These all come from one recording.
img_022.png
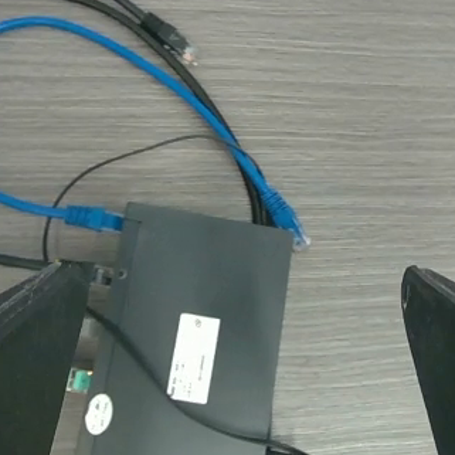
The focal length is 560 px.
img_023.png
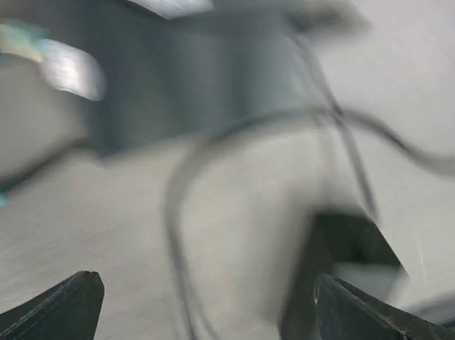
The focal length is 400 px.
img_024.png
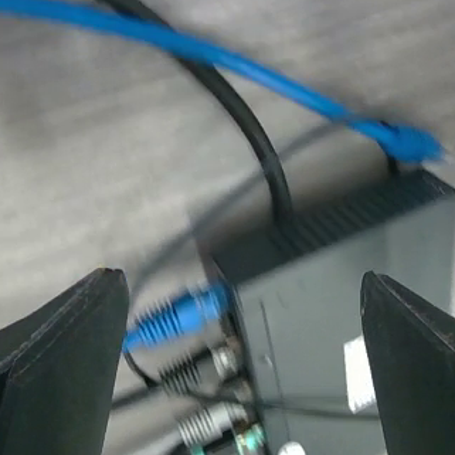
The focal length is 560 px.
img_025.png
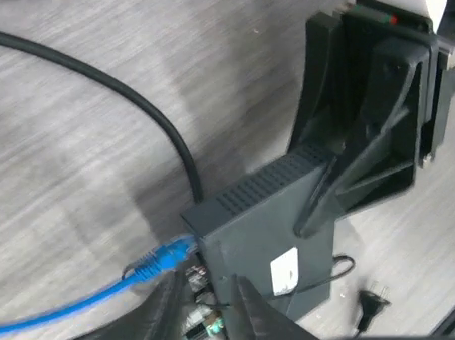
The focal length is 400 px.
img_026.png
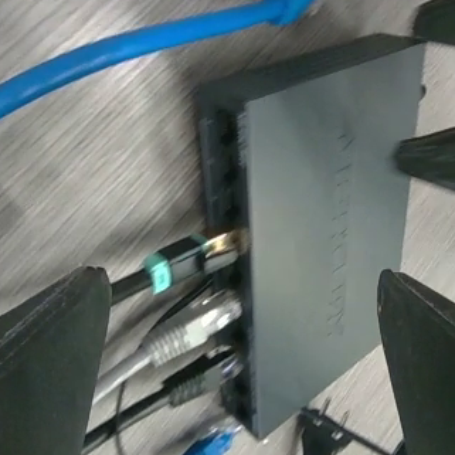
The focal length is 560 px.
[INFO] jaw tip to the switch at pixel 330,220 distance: 8.2 cm.
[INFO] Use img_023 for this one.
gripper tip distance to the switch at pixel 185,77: 8.2 cm.
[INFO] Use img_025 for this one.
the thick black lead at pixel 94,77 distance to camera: 23.2 cm.
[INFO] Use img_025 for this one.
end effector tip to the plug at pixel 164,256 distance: 8.1 cm.
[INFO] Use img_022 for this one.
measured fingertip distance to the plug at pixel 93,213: 19.8 cm.
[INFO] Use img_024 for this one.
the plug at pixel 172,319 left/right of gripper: Left.
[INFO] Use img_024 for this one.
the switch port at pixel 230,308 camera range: 21.0 cm.
